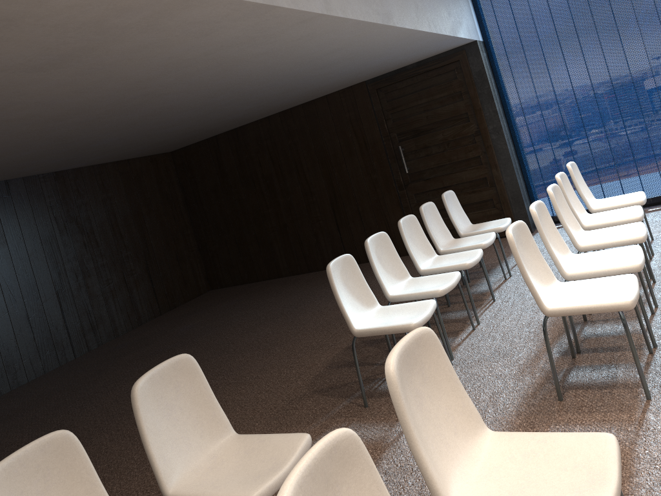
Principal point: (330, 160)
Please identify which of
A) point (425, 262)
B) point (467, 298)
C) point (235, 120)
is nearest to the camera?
point (425, 262)

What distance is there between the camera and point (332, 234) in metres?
8.30

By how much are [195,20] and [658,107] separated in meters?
5.45

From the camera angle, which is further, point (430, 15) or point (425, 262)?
point (430, 15)

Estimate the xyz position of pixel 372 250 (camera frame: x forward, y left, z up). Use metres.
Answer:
(4.24, -0.32, -0.67)

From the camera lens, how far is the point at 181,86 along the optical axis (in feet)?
15.3

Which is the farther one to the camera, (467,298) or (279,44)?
(467,298)

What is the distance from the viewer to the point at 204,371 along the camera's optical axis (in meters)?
5.20

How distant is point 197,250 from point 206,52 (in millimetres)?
6414

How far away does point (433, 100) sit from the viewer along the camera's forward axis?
7.34 meters

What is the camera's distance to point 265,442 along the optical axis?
2380 millimetres

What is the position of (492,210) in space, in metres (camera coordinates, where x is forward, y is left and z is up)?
(7.14, -2.04, -0.63)

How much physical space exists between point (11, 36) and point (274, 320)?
4.54m

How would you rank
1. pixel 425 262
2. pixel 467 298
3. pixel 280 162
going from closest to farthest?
pixel 425 262
pixel 467 298
pixel 280 162

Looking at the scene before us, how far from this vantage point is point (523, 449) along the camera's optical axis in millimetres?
1815

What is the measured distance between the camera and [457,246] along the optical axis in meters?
5.21

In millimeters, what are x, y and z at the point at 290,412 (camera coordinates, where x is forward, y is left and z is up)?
(3765, 264, -1675)

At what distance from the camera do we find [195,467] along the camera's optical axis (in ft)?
7.62

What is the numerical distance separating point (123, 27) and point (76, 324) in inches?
234

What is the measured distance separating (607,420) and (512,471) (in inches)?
47.1

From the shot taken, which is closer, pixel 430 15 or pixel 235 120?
pixel 430 15

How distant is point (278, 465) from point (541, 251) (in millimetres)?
4496

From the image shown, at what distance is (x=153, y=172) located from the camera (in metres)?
9.23
